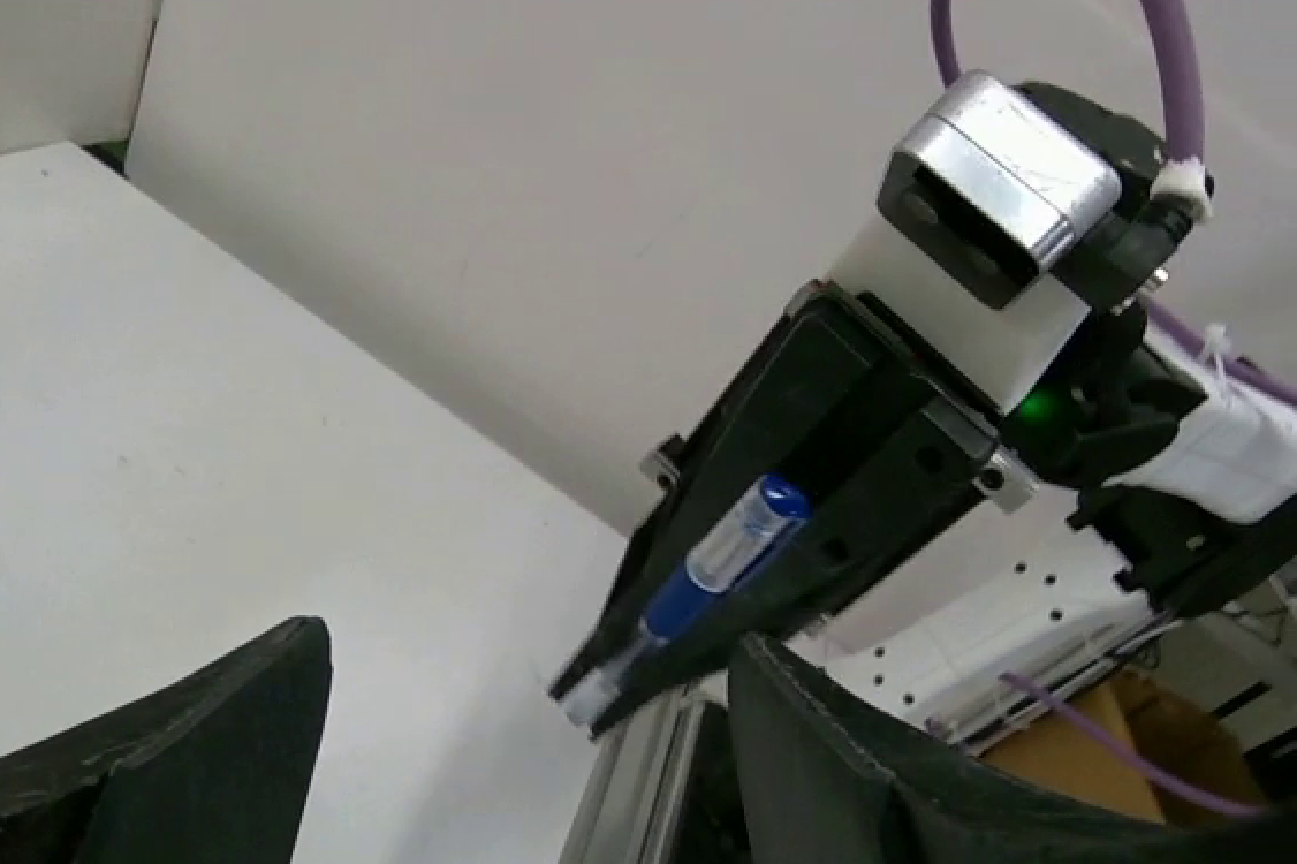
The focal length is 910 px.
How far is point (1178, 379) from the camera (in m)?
0.340
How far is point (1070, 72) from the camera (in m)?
0.625
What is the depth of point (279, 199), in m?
0.871
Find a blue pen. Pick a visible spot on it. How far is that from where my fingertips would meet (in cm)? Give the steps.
Where the fingertips would meet: at (523, 646), depth ≈ 14.9 cm
Blue pen: at (756, 526), depth ≈ 23.3 cm
Ahead = object depth − fingertip depth = 23.3 − 14.9 = 8.4 cm
Right of the fingertips ≈ 5.7 cm
Down from the fingertips ≈ -2.1 cm
Straight-line distance = √(ahead² + right² + down²) = √(8.4² + 5.7² + (-2.1)²) = 10.4 cm
